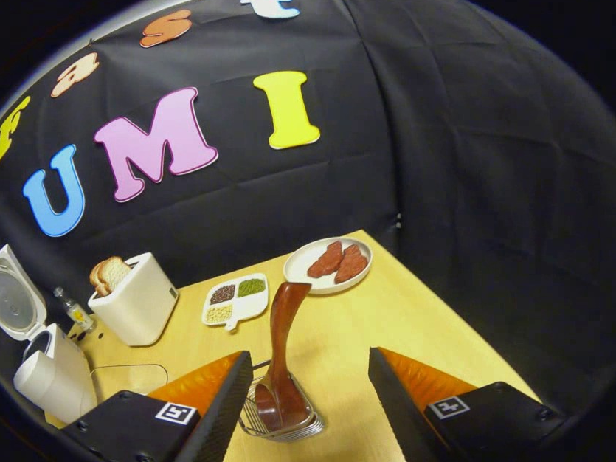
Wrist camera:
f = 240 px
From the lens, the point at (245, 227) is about 71.2 cm away.
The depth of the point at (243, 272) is 59.2 cm.
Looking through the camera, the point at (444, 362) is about 22.4 cm away.
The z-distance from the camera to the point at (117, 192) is 54.9 cm.
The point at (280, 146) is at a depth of 66.0 cm.
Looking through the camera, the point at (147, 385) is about 26.9 cm away.
